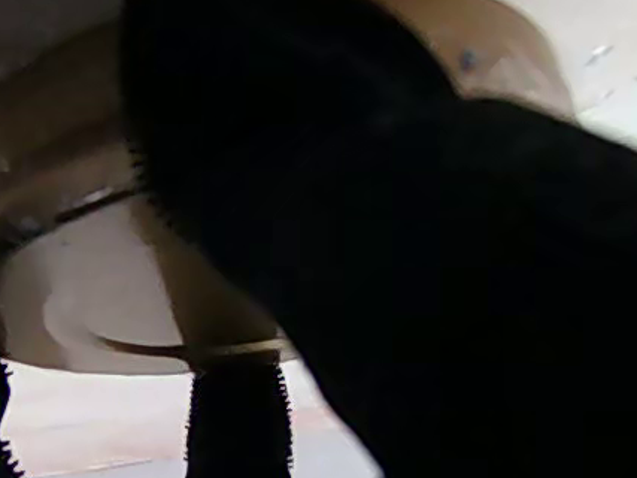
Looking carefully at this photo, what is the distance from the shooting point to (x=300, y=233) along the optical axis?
0.067 meters

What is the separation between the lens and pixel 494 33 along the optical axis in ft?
0.319

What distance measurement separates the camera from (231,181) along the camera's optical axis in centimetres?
7.4

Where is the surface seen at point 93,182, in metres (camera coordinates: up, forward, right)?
(0.006, 0.088, -0.025)

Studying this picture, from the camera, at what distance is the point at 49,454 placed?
14.24 inches

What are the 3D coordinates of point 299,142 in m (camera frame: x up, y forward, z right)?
(0.008, 0.072, -0.002)

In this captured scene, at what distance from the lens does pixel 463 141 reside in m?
0.064

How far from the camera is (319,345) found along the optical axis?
0.065 m

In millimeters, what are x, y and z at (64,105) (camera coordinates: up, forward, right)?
(15, 87, -28)

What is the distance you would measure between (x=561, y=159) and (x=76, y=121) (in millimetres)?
49

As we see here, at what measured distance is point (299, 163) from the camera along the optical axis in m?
0.070

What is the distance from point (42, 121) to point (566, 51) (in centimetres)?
6.8

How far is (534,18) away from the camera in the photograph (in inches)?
4.15

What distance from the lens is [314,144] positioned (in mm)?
70
